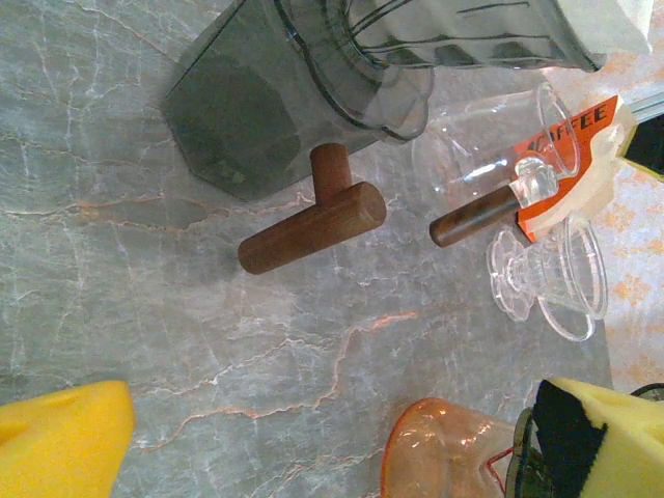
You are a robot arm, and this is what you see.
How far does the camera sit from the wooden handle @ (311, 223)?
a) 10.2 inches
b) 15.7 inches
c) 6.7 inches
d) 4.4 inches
c)

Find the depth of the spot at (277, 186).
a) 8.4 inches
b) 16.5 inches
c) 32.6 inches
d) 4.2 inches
a)

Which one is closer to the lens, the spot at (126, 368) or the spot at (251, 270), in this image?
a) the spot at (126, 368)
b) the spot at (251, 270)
a)

